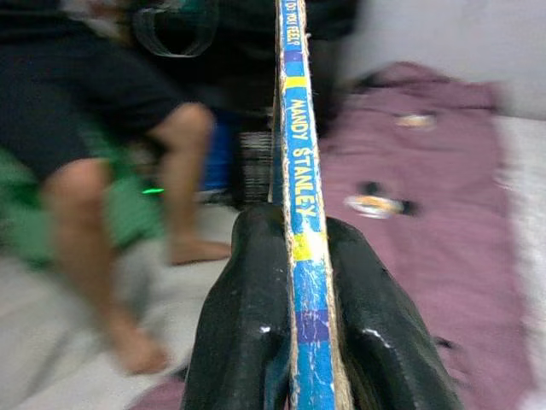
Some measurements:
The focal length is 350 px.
Operator: Checking: how far is the surface at <445, 343> from my camera right now?
Robot: Approximately 425 mm.
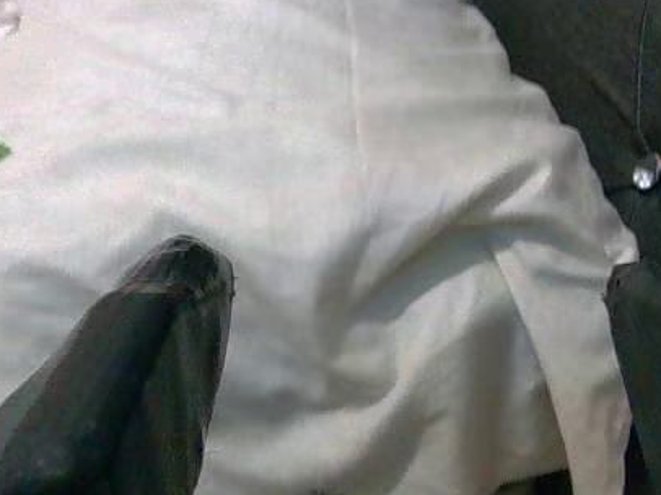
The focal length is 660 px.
Operator: Checking: how far is the surface at <380, 326> from my camera right now?
Robot: Approximately 250 mm.
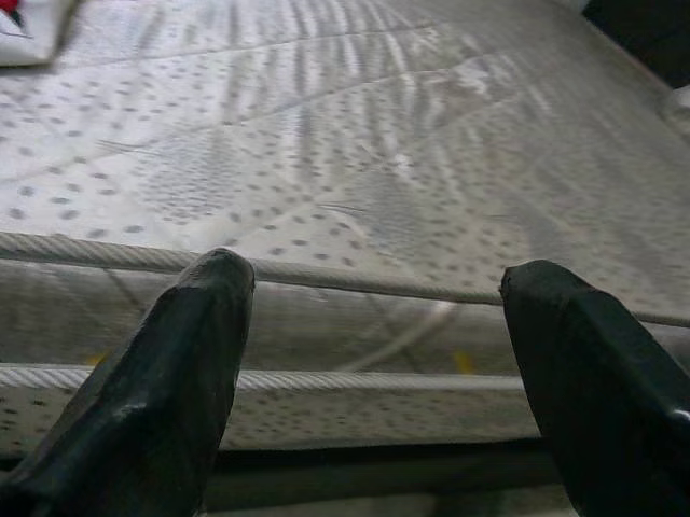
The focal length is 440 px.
Operator: Checking: how far is the surface at <423, 276> from my camera right now?
Robot: Approximately 307 mm.
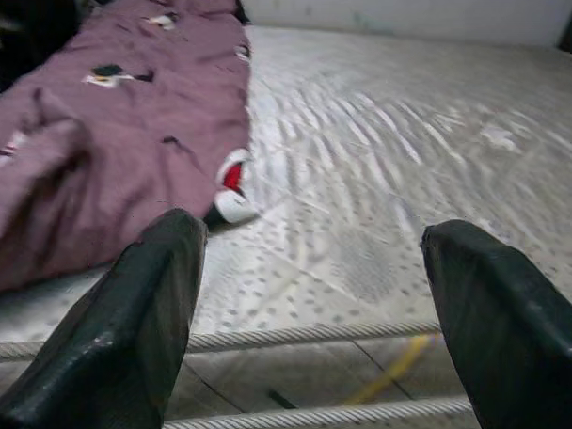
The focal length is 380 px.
Operator: Checking: how far is the surface at <420, 122> from my camera right now?
Robot: Approximately 739 mm.
